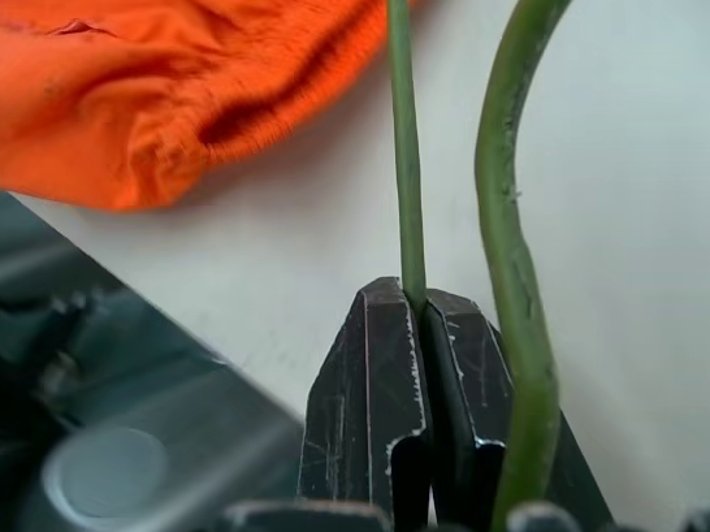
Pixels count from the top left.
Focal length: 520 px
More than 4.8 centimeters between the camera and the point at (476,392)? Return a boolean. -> true
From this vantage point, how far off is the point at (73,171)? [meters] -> 0.169 meters
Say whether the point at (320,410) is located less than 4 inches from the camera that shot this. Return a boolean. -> true
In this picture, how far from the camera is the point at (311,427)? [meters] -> 0.065 meters
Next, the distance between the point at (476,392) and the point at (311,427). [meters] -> 0.021 meters
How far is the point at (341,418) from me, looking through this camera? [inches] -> 2.4 inches
